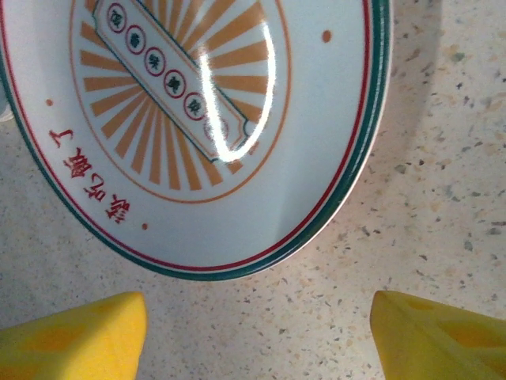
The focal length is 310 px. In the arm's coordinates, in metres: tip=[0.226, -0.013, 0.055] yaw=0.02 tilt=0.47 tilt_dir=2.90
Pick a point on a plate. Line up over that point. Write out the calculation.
Plate: pixel (198, 119)
Going straight down, the gripper lands at: (291, 262)
Error right in the image ≈ -0.046 m
Error up in the image ≈ 0.050 m
Image right, in the arm's axes = (cos(yaw), sin(yaw)) = (cos(0.02), sin(0.02)) = (1.000, 0.020)
Image up, in the arm's axes = (-sin(yaw), cos(yaw)) = (-0.020, 1.000)
Move = error right × image right + error up × image up = -0.046 × (1.000, 0.020) + 0.050 × (-0.020, 1.000) = (-0.047, 0.049) m
Target = tip + move = (0.226, -0.013) + (-0.047, 0.049) = (0.179, 0.036) m
Distance to move = √((-0.047)² + 0.049²) = 0.068 m
Lined up already (within 0.02 m)? 0.068 ≥ 0.02, so no
